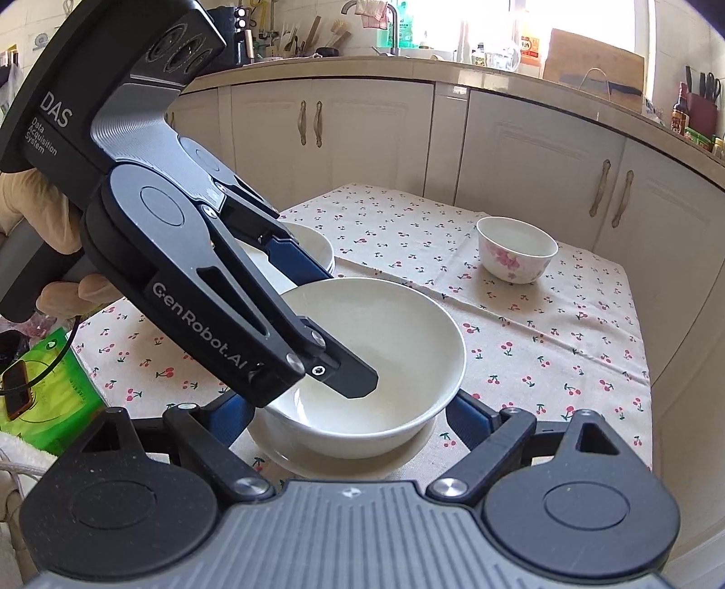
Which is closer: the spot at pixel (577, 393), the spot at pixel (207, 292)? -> Looks like the spot at pixel (207, 292).
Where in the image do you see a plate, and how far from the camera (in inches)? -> (344, 467), 5 inches
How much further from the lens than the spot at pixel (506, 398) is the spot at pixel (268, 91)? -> That's about 26 inches.
